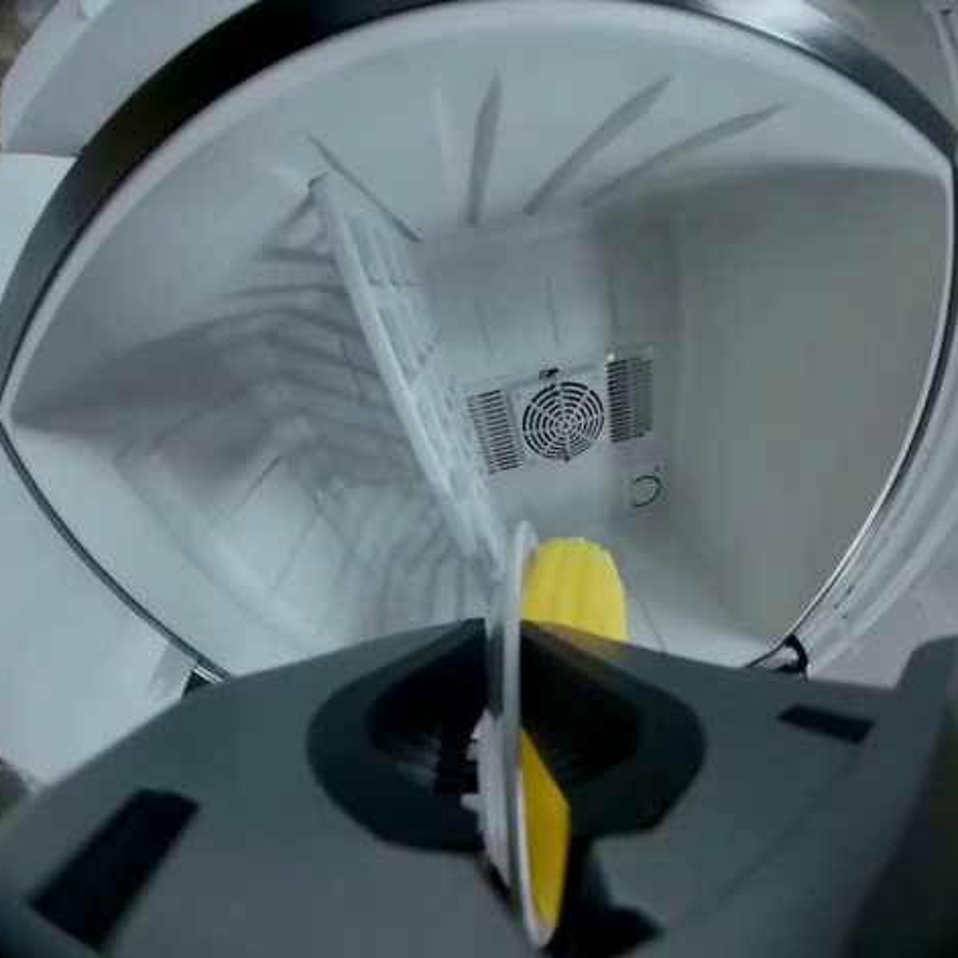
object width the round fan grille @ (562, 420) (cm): 8.2
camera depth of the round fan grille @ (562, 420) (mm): 282
